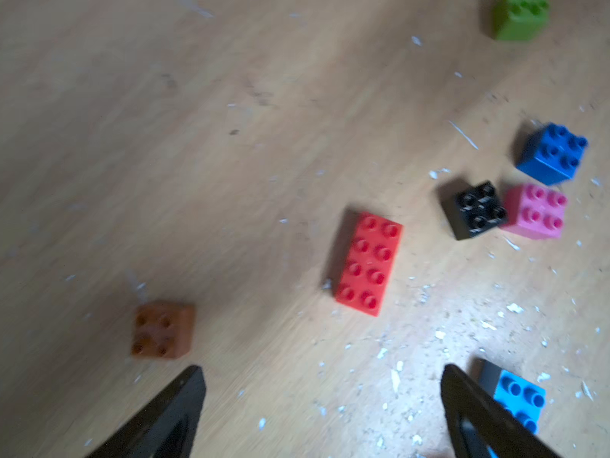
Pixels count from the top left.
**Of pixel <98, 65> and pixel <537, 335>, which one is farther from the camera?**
pixel <98, 65>

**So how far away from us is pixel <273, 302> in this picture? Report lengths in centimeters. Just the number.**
19.3

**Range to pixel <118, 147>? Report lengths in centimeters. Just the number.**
21.0

